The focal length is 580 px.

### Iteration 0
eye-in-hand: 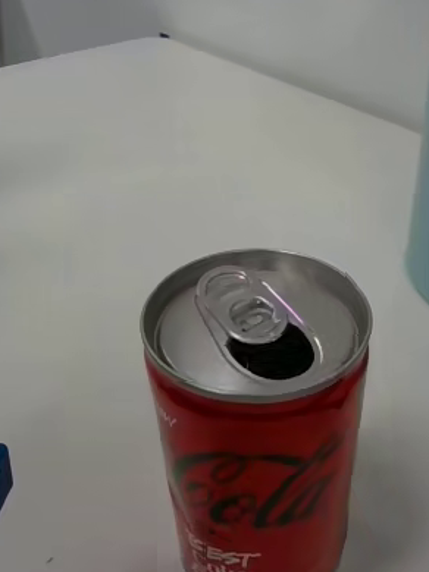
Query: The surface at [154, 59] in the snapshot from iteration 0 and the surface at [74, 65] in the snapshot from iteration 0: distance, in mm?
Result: 95
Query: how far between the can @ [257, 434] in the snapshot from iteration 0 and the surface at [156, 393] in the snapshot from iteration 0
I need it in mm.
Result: 25

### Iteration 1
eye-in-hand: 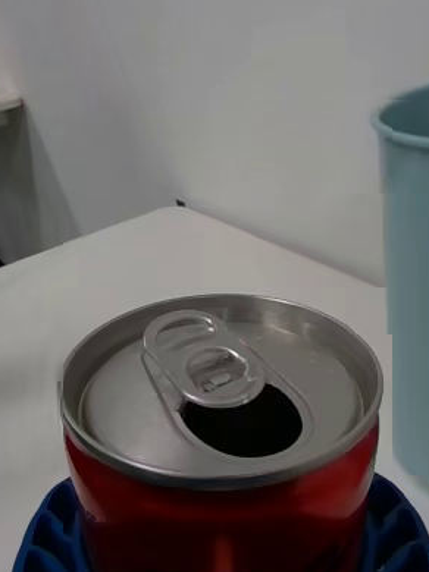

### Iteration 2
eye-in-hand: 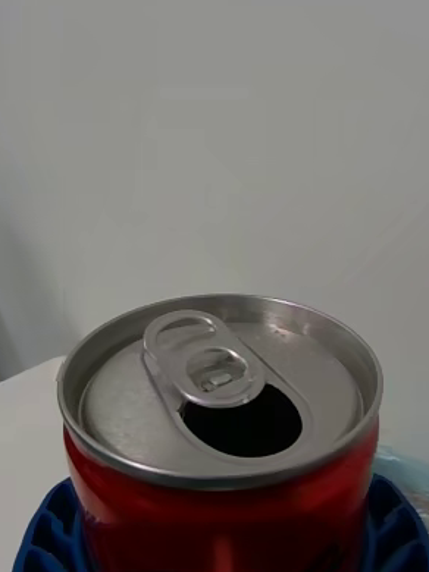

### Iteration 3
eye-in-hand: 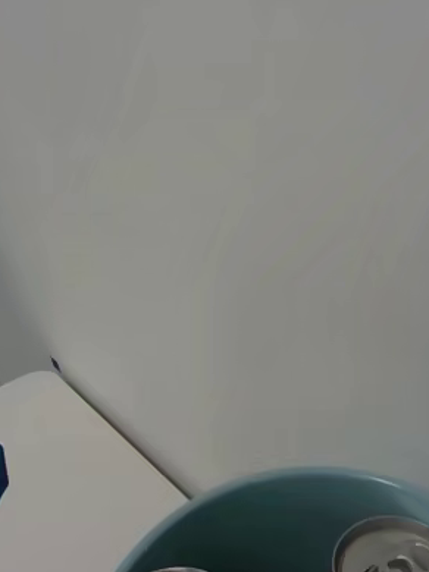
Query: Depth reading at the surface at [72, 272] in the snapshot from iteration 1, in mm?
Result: 740
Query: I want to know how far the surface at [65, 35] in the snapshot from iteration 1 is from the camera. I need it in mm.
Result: 1063

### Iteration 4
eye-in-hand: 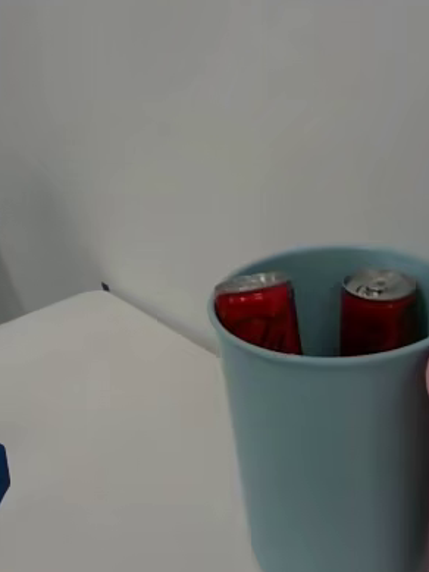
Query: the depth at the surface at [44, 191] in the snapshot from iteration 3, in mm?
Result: 578
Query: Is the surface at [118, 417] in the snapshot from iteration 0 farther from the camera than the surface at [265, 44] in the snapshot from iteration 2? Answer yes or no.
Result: no
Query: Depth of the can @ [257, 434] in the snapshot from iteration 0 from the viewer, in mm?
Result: 118
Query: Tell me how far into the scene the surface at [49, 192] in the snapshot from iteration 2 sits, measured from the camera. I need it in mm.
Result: 677
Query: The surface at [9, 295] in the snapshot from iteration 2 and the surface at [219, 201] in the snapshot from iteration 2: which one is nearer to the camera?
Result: surface at [219, 201] in the snapshot from iteration 2
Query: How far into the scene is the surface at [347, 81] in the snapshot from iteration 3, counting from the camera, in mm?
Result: 228
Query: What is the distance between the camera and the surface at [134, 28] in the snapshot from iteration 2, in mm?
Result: 379
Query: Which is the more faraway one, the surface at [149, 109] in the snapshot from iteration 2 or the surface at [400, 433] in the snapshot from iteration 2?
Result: surface at [149, 109] in the snapshot from iteration 2
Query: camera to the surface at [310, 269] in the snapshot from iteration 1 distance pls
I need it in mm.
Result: 644
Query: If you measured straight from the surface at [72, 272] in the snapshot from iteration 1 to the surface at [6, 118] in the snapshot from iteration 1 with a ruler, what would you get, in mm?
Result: 986
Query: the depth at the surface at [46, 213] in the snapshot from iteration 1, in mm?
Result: 1727
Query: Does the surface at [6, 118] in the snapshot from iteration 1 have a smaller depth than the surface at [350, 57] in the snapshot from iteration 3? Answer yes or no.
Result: no
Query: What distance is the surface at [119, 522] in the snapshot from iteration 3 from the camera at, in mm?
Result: 539
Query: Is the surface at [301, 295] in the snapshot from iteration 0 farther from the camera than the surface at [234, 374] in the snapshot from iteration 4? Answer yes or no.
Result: no
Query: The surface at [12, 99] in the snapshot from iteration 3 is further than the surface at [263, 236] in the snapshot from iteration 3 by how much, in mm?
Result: 233
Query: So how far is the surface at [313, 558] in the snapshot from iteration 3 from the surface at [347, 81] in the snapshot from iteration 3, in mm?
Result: 218
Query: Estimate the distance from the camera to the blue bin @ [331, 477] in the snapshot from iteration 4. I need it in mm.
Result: 347
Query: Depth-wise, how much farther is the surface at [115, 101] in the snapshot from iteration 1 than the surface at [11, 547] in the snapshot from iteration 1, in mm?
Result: 622
